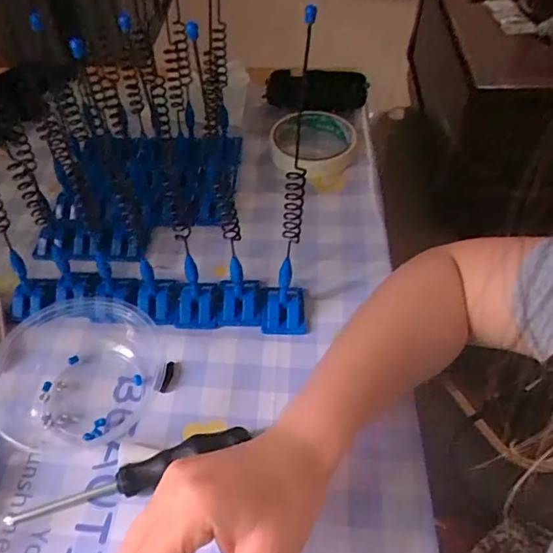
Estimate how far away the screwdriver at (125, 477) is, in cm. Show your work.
Edges: (12, 525), (241, 427)
Physical size across the line of sight ≈ 15.7 cm
Size in the image = √((241 − 12)² + (525 − 427)²) = 249 px
Focal length ≈ 510 px
Depth = focal length × physical size ÷ size in the image = 510 × 15.7 ÷ 249 = 32.2 cm
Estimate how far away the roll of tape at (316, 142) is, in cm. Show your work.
Edges: (269, 142), (356, 142)
Physical size across the line of sight ≈ 9.1 cm
Size in the image = 356 − 269 = 87 px
Depth = focal length × physical size ÷ size in the image = 510 × 9.1 ÷ 87 = 53.3 cm
